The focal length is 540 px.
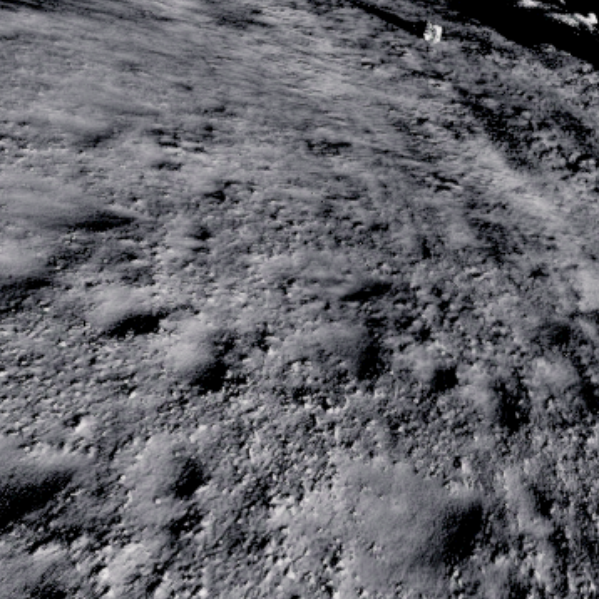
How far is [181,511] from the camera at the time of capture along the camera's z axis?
15.4 feet

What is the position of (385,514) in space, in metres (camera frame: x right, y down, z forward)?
(0.89, 2.15, 5.40)

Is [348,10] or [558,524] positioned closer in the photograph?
[558,524]

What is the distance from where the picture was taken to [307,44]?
885 inches

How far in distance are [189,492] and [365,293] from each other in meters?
4.53

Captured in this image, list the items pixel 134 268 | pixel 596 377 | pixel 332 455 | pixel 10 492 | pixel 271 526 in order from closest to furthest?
pixel 10 492 → pixel 271 526 → pixel 332 455 → pixel 134 268 → pixel 596 377

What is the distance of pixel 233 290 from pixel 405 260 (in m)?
3.85

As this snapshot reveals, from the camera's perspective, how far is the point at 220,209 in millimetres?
8953

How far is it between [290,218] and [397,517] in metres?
5.70

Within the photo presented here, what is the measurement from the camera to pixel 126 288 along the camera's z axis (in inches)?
261

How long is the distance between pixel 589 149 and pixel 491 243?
16.9m

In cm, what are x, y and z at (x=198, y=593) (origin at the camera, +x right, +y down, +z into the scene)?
(-72, 219, 424)

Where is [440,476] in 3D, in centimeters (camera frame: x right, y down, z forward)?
(163, 200, 603)

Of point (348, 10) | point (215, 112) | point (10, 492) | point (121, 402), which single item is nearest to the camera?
point (10, 492)

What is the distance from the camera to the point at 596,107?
3301cm

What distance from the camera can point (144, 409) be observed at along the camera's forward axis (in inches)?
212

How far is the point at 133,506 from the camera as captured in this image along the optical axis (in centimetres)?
459

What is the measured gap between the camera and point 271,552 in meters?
4.69

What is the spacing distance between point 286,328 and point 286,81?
11.7 m

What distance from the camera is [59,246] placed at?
676cm

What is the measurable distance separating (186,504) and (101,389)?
4.68 feet

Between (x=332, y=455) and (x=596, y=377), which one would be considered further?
(x=596, y=377)
